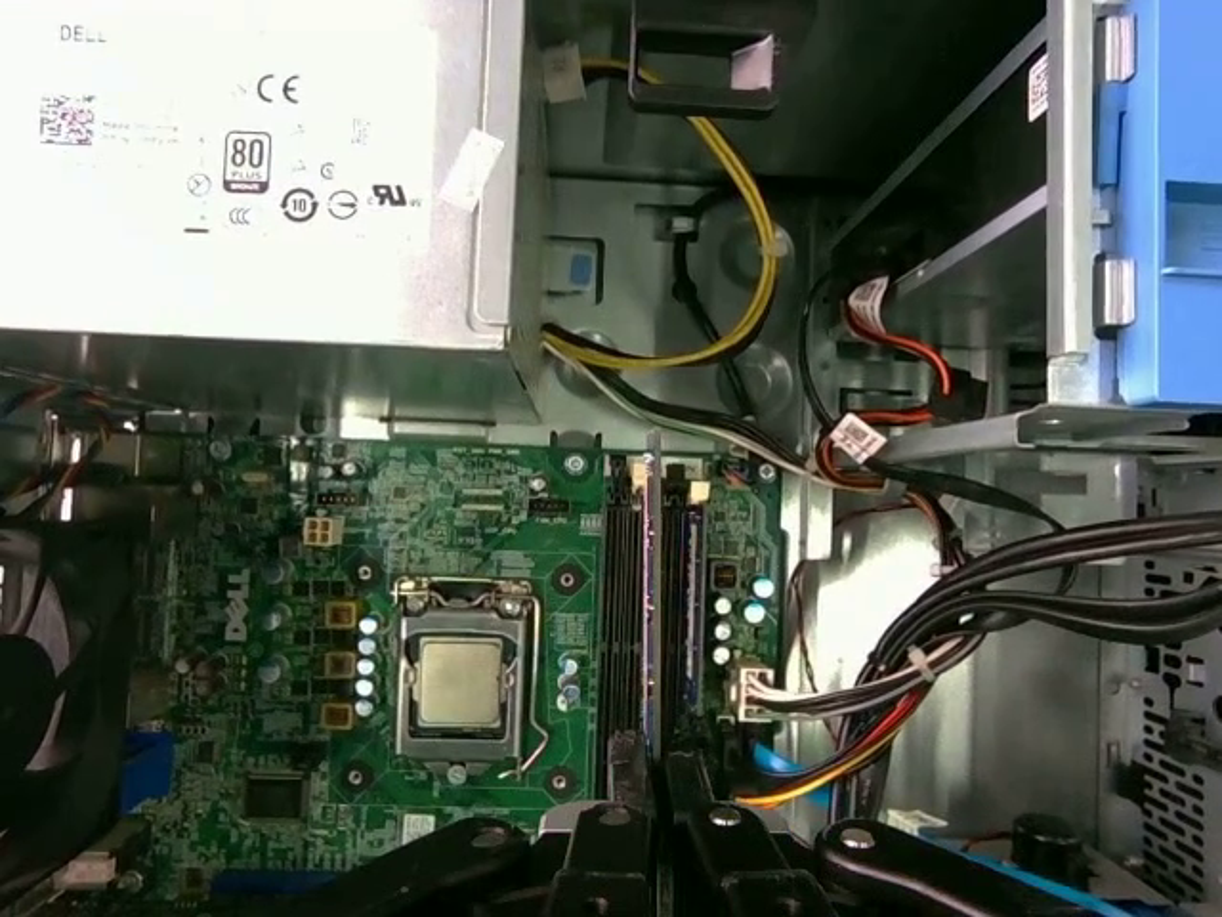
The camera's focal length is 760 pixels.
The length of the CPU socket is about 6.7 centimeters.
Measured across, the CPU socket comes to 4.5 centimeters.
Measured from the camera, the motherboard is 28.0 centimeters away.
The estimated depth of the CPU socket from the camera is 27.7 centimeters.
